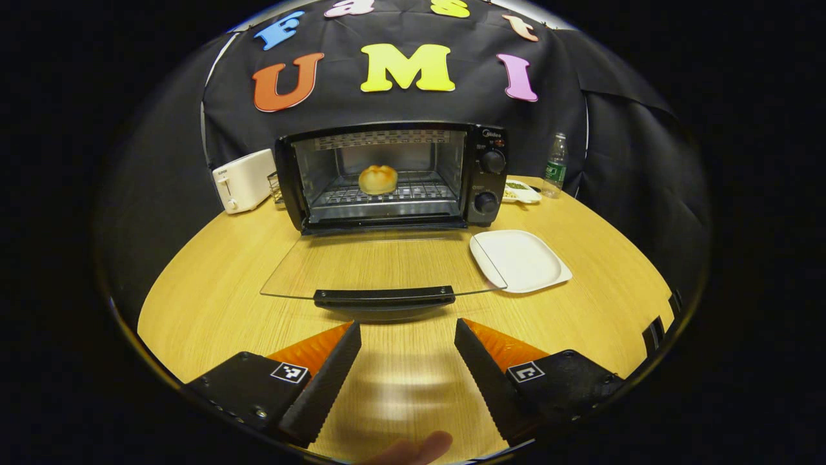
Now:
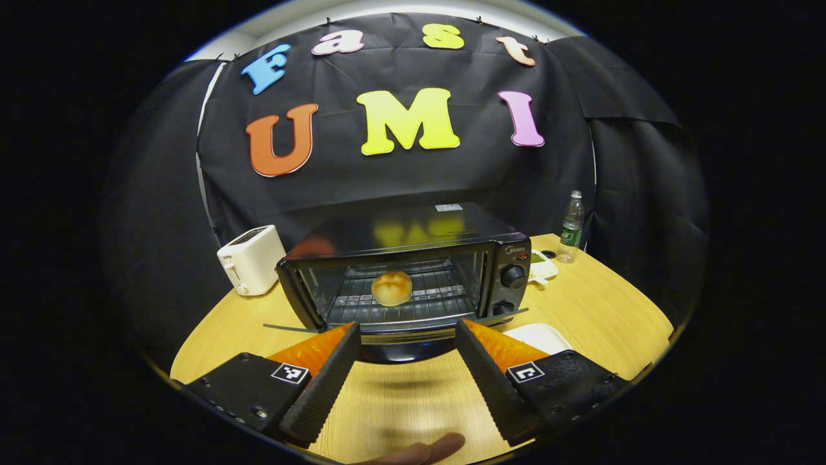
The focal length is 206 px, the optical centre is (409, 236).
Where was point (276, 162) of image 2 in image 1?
[278, 99]
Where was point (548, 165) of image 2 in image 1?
[540, 121]
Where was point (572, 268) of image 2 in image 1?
[556, 203]
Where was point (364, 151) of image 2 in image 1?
[363, 88]
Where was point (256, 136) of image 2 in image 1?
[262, 80]
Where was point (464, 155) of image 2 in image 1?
[458, 99]
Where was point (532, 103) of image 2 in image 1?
[529, 67]
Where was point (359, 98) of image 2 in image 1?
[363, 48]
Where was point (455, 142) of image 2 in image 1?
[451, 87]
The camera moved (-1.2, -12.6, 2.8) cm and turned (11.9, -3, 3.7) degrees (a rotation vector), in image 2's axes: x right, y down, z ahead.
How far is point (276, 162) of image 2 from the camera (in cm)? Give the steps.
Same point in image 1: (278, 99)
Lens distortion: too large to triangulate
Estimated depth ≈ 55.5 cm
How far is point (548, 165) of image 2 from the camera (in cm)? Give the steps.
Same point in image 1: (540, 121)
Lens distortion: too large to triangulate
Estimated depth ≈ 62.2 cm
